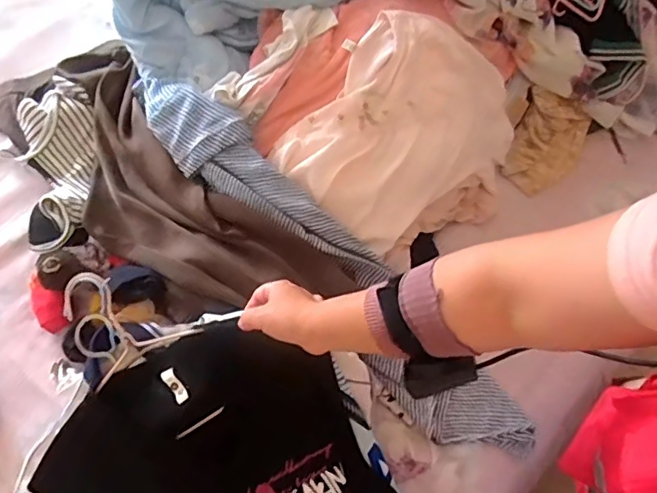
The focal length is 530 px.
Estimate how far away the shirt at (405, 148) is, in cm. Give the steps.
Edges: (482, 54), (343, 227)
True span: about 36.3 cm
Span in pixels = sqrt((482 - 343)^2 + (227 - 54)^2) = 222 px
Distance from the camera = focal length * true span / span in pixels = 530 * 36.3 / 222 = 86.7 cm
